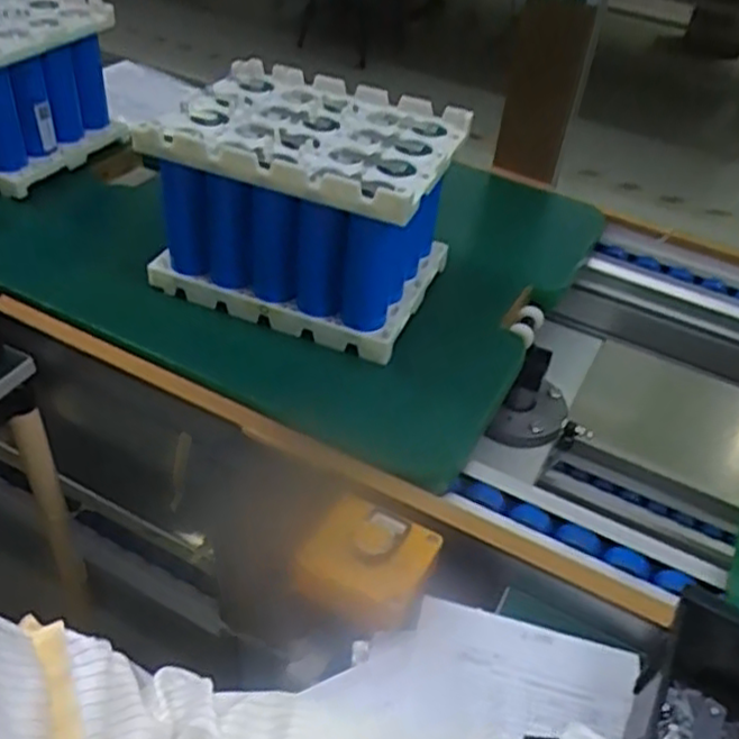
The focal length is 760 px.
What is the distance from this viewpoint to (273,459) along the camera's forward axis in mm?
621

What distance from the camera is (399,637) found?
1.635 ft

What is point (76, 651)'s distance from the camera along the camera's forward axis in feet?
0.964

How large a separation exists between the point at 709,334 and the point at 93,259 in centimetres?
67.3

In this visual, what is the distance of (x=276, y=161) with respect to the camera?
56.5 cm

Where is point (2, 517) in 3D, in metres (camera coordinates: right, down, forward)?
(-0.449, 0.181, 0.934)

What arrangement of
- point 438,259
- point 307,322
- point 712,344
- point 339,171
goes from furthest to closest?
point 712,344 → point 438,259 → point 307,322 → point 339,171

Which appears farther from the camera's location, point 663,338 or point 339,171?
point 663,338

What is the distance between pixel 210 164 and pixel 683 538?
771 millimetres

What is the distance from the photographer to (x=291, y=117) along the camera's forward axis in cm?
63.9

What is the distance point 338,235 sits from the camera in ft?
1.911

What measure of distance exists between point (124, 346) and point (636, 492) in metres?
0.707

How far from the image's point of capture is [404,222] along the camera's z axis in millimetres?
564

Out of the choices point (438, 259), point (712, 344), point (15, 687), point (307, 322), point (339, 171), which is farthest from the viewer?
point (712, 344)

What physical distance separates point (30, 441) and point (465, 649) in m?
0.462

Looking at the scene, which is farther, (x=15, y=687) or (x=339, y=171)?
(x=339, y=171)

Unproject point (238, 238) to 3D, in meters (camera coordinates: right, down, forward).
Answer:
(-0.112, -0.112, 0.651)

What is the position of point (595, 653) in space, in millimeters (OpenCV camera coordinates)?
(151, 189, 508)

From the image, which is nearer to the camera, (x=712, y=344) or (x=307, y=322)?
(x=307, y=322)

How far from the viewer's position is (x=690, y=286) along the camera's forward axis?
0.832 metres

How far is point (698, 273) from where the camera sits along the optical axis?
839mm

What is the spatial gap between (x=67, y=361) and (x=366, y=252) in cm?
30.0

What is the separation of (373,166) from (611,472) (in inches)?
24.82
